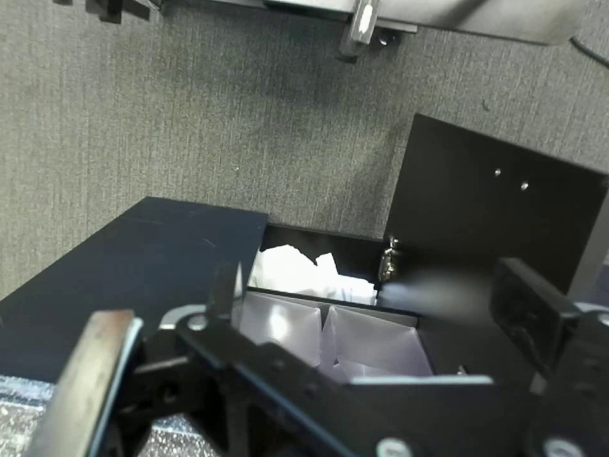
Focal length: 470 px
- Find the distance between the matching door at (490, 210) and the spot at (373, 172). Measure in inches.
- About 24in.
- Give me the range from the camera to the spot at (224, 126). Measure in inches.
- About 46in.
- I'd like to know the distance between the spot at (540, 313) and the spot at (224, 126). Measure in inches.
- About 44in.
- Estimate depth: the matching door at (490, 210). Measure in inches.
- About 24in.
- From where the camera stands, is the spot at (524, 34) or the spot at (599, 76) closer?
- The spot at (524, 34).
